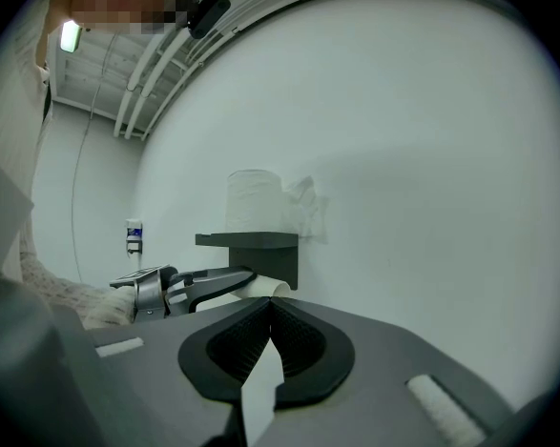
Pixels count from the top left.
> How far from the camera would you say the spot at column 280, row 233 is?
About 18.7 centimetres.
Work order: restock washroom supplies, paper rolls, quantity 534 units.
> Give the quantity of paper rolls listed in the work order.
The work order lists 534 units of paper rolls.
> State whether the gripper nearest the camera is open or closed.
The gripper's fingers look closed, with their tips meeting.
> Range to the full roll at column 253, row 199?
About 19.3 centimetres.
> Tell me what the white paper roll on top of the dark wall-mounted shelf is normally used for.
It looks like a roll of toilet paper or paper towel, normally used for wiping and cleaning.
> the depth at the spot at column 202, row 259?
About 37.1 centimetres.
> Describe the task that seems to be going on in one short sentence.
A roll on a wall-mounted holder seems to be getting replaced or handled with grippers.
